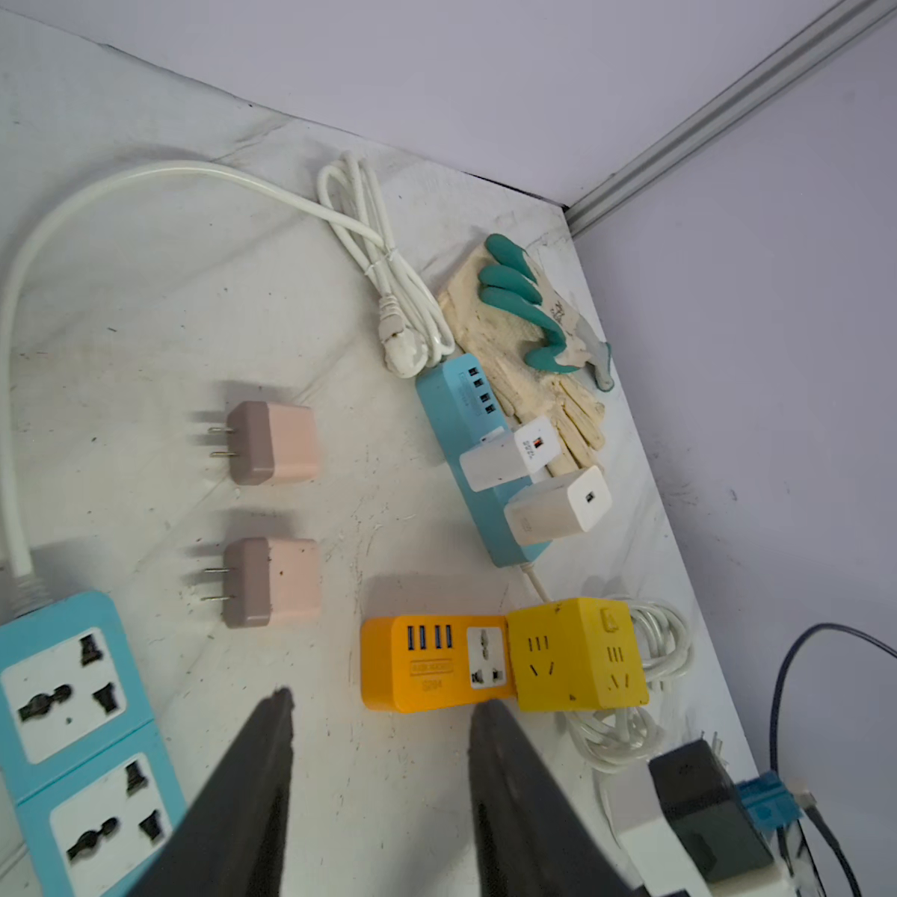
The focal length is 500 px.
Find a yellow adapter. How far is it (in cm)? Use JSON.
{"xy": [577, 667], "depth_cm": 30.2}
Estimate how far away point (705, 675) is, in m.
0.567
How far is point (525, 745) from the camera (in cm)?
8.2
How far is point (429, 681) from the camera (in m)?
0.297
